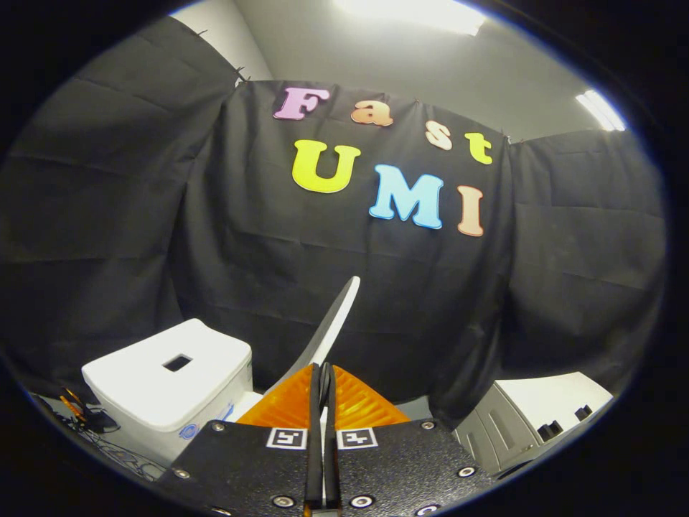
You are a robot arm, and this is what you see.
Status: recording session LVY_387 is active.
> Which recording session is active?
The active recording session is LVY_387.
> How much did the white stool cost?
Can't tell from the photo.
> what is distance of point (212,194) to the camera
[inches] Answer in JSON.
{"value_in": 36.9}
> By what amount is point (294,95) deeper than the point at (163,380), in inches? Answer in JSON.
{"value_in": 34.0}
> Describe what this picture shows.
A wide-angle view past a gripper shows a black curtain with colourful letters on it, with white furniture on either side below.
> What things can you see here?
Colourful letters, black curtains, ceiling lights, a white stool, a white cabinet and a gripper with orange fingers.
